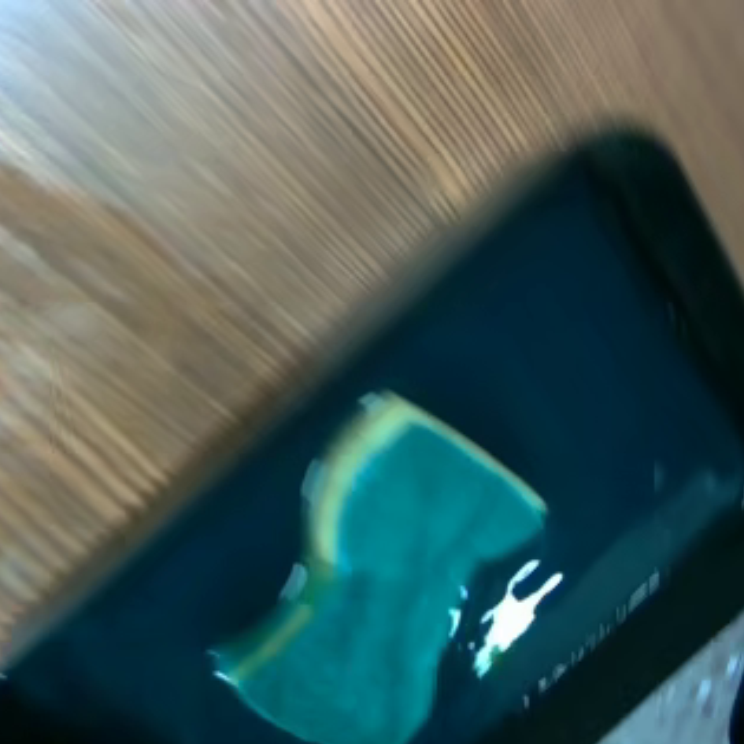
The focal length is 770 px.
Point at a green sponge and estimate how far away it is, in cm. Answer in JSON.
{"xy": [423, 511], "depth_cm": 24.2}
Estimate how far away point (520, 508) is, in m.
0.251
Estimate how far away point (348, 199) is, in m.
0.236
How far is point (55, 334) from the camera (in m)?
0.224
